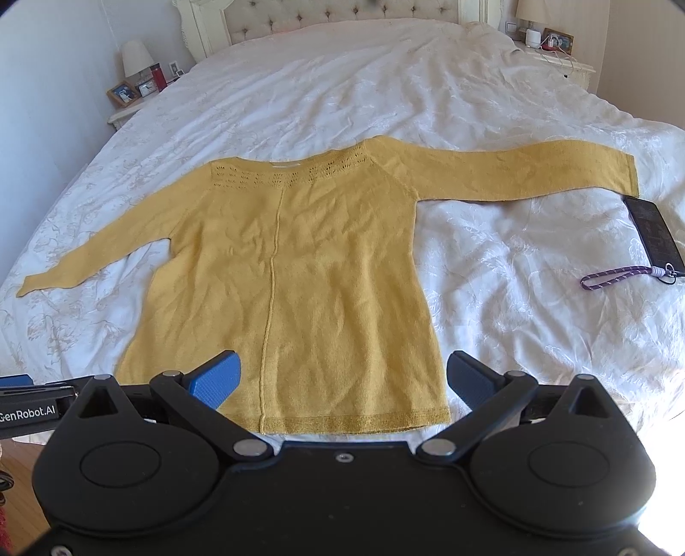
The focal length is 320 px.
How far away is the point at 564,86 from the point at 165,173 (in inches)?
44.87

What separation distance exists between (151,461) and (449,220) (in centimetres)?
43.5

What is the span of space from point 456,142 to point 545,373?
1.464 ft

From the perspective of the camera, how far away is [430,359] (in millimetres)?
310

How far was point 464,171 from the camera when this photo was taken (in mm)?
480

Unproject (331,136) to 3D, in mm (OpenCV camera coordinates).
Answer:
(-34, -287, 592)

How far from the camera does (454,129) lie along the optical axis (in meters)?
0.572

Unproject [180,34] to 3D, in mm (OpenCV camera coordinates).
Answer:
(-1012, -1482, 1296)

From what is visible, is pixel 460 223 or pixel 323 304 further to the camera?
pixel 460 223

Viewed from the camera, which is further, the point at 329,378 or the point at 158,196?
the point at 158,196

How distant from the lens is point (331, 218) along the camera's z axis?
1.488 feet

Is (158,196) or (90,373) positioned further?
(158,196)

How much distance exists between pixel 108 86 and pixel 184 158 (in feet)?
5.134

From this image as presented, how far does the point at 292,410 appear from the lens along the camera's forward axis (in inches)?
12.03

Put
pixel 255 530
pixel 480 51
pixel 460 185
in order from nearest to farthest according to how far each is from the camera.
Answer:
pixel 255 530 → pixel 460 185 → pixel 480 51

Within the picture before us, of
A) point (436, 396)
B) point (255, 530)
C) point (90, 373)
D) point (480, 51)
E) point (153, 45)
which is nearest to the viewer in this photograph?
point (255, 530)

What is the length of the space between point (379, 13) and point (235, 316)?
1.766 m

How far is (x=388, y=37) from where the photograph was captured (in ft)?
3.386

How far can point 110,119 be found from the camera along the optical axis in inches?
52.56

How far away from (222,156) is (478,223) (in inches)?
20.16

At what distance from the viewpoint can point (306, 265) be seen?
0.402 meters

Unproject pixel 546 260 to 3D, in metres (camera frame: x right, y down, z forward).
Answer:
(0.259, -0.026, 0.358)

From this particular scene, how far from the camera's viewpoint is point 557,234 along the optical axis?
373 mm
